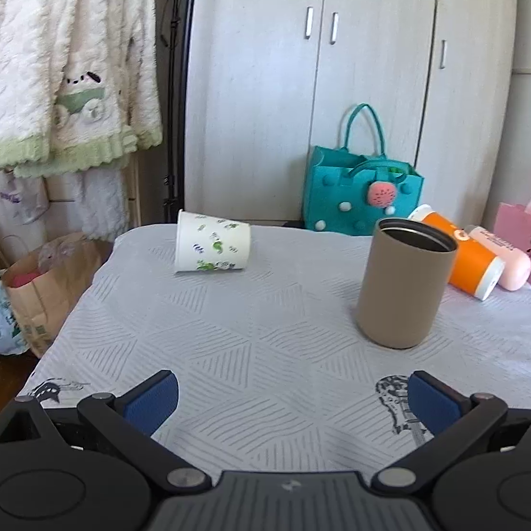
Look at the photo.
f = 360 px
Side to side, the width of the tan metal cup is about 7.0 centimetres.
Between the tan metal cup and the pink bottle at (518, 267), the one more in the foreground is the tan metal cup.
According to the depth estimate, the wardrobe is 83.6 centimetres from the camera.
